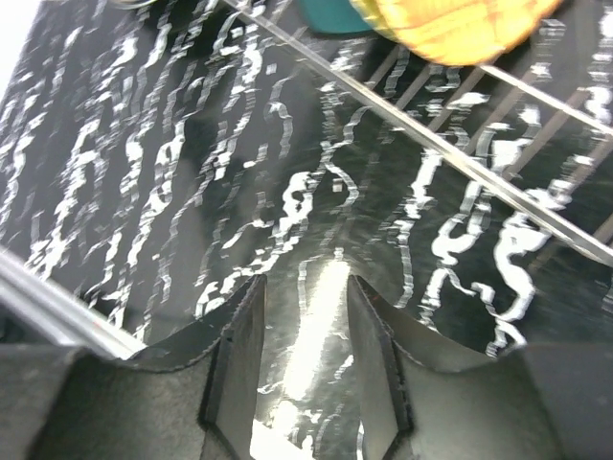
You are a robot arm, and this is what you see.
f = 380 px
[request] What's the distance between the gripper's fingertips and the orange-tan plate at (450, 33) in millimeters?
[reply] The orange-tan plate at (450, 33) lies roughly 183 mm from the fingertips.
